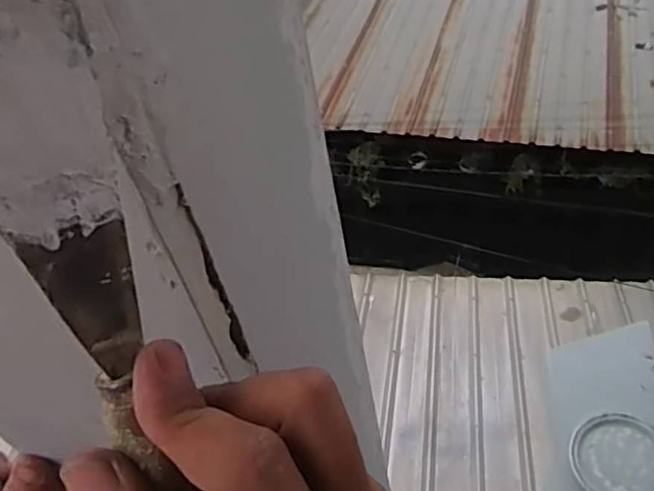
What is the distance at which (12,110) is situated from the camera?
14.0 centimetres

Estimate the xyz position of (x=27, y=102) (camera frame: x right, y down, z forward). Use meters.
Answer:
(-0.063, -0.030, 0.143)

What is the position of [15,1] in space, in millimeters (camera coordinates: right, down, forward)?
(-64, -51, 141)

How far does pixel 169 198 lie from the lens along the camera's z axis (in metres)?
0.20

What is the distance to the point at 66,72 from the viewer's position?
15.2 cm

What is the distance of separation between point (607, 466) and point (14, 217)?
1004mm

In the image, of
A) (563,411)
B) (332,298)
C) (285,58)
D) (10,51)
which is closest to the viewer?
(10,51)

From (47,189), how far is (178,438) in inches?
2.53

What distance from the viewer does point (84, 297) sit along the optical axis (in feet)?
0.51

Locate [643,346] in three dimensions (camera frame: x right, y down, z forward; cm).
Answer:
(59.6, 19.0, 103.1)

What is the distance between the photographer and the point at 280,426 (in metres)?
0.16

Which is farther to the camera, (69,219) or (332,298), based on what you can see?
(332,298)

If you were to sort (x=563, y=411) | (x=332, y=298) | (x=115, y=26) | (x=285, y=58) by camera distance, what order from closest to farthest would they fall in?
(x=115, y=26), (x=285, y=58), (x=332, y=298), (x=563, y=411)

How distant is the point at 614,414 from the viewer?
0.96 metres

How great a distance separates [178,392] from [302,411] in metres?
0.03

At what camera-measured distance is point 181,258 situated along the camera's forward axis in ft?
0.69

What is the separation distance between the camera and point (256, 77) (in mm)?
305

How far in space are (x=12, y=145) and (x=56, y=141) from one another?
1.1 centimetres

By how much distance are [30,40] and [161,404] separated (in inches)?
3.41

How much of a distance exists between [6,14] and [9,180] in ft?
0.11

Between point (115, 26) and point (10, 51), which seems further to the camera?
point (115, 26)

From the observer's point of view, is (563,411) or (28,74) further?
(563,411)

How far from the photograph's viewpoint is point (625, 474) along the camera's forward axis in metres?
0.89
